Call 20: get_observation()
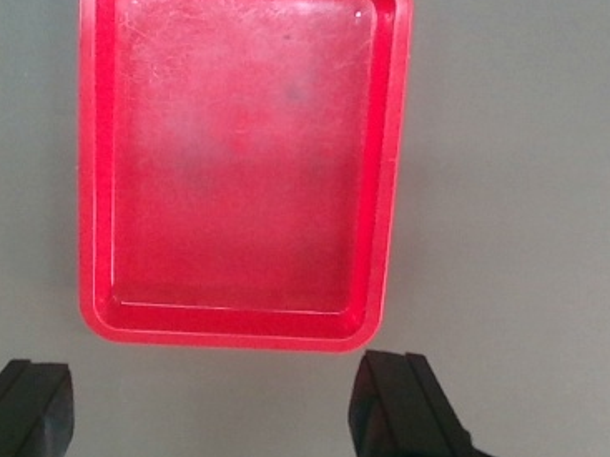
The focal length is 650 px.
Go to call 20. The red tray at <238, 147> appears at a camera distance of 0.554m.
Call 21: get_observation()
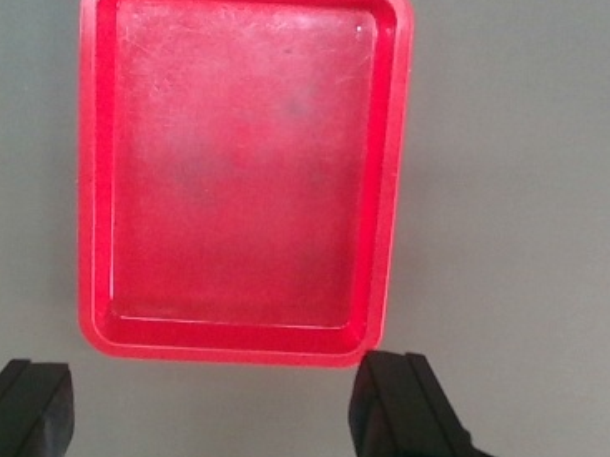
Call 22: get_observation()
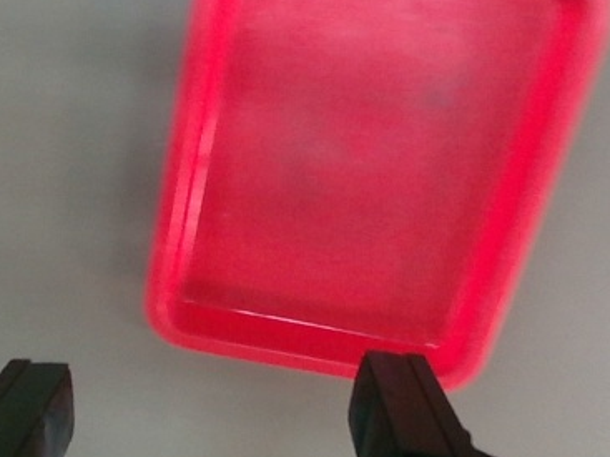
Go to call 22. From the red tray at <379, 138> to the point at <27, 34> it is 0.262m.
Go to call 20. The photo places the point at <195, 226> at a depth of 0.571m.
